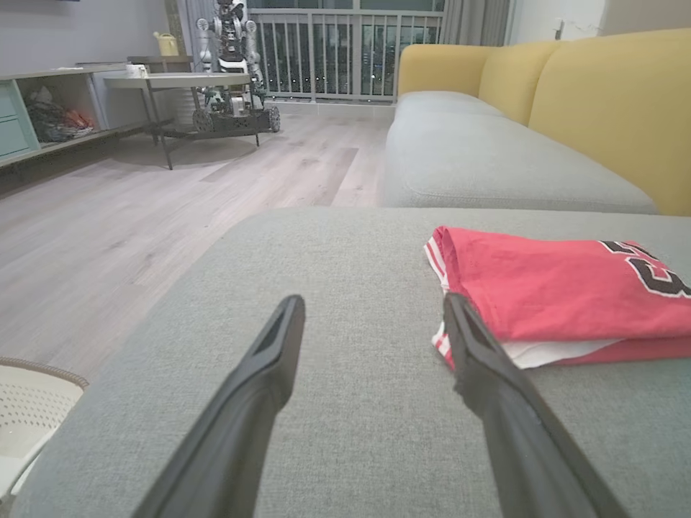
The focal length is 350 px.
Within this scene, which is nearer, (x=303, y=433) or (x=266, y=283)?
(x=303, y=433)

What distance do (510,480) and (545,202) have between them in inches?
28.56

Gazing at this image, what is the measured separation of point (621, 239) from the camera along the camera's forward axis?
0.393m

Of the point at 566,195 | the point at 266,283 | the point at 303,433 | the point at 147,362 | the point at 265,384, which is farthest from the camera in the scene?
the point at 566,195

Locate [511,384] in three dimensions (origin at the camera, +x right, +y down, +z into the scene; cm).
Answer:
(3.4, 2.5, 6.8)

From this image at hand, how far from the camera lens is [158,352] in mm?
284

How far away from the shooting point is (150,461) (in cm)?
20.6

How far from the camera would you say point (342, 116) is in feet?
12.630

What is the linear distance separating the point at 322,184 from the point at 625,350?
168.9cm

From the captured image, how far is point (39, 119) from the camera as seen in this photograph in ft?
6.541

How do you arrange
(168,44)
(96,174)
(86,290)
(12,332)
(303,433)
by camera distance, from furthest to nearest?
(168,44) > (96,174) > (86,290) > (12,332) > (303,433)

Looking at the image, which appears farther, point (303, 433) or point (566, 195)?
point (566, 195)

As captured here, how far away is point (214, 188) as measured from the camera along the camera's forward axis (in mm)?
1765

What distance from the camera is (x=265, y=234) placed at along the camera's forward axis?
461mm

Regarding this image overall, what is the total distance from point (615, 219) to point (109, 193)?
1.959 meters

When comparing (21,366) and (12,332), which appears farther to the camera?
(12,332)

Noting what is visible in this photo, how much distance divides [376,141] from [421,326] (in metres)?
2.703

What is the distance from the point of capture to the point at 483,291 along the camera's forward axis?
26.9cm

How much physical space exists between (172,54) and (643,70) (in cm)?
308.5

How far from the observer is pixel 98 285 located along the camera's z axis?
3.370 ft

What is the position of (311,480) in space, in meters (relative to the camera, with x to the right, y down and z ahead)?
(-0.019, 0.125, 0.193)

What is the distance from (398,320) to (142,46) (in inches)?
141.00

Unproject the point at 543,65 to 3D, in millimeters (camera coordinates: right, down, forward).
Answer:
(880, -868, 1516)
